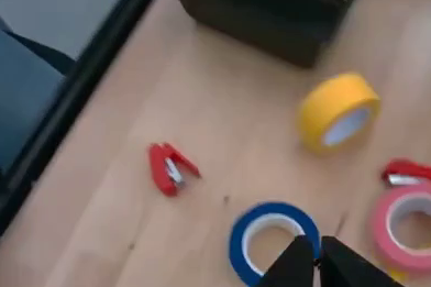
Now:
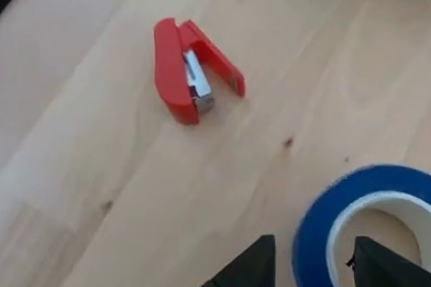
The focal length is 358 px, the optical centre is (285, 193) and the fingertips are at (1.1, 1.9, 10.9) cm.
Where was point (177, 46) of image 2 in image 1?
[161, 157]
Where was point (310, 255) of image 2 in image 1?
[236, 251]
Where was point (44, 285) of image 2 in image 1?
out of view
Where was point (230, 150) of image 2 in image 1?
[195, 206]
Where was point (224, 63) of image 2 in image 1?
[187, 163]
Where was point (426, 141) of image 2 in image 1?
[302, 188]
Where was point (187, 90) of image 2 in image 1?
[169, 179]
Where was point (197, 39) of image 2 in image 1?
[172, 152]
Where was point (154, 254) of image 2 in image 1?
[160, 268]
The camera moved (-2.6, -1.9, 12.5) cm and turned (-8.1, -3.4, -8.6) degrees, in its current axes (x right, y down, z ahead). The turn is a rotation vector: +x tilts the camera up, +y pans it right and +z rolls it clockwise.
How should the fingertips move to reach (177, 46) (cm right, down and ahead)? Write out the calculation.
In image 1: (161, 157)
Lens distortion: small
Corrected for the turn = (161, 157) rotated by (8.1, 3.4, 8.6) degrees = (192, 89)
Shift in y = 89 - 46 = 43 px
Pixels from centre = 89 - 193 = -104 px
Depth = (focal length × move down - pixels from centre × move ahead) / shift = (358 × (-1.9) - (-104) × 12.5) / 43 = (-680.2 - (-1300)) / 43 = 619.8 / 43 = 14.4 cm
Right of the camera = (x - centre x) × depth / focal length = (177 - 285) × 14.4 / 358 = -4.3 cm
Down from the camera = (y - centre y) × depth / focal length = (46 - 193) × 14.4 / 358 = -5.9 cm
Offset = (right, down, depth) - fingertips = (-4.3, -5.9, 14.4) - (1.1, 1.9, 10.9) = (-5.4, -7.8, 3.5) cm
Is that point where the fingertips would close? no
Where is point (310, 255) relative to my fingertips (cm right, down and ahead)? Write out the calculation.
In image 1: (236, 251)
Lens distortion: small
Corrected for the turn = (236, 251) rotated by (8.1, 3.4, 8.6) degrees = (254, 194)
Shift in y = 194 - 255 = -61 px
Pixels from centre = 194 - 193 = 1 px
Depth = (focal length × move down - pixels from centre × move ahead) / shift = (358 × (-1.9) - 1 × 12.5) / (-61) = (-680.2 - 12.5) / (-61) = -692.7 / (-61) = 11.4 cm
Right of the camera = (x - centre x) × depth / focal length = (310 - 285) × 11.4 / 358 = 0.8 cm
Down from the camera = (y - centre y) × depth / focal length = (255 - 193) × 11.4 / 358 = 2.0 cm
Offset = (right, down, depth) - fingertips = (0.8, 2.0, 11.4) - (1.1, 1.9, 10.9) = (-0.3, 0.1, 0.5) cm
Is that point where the fingertips would close? yes
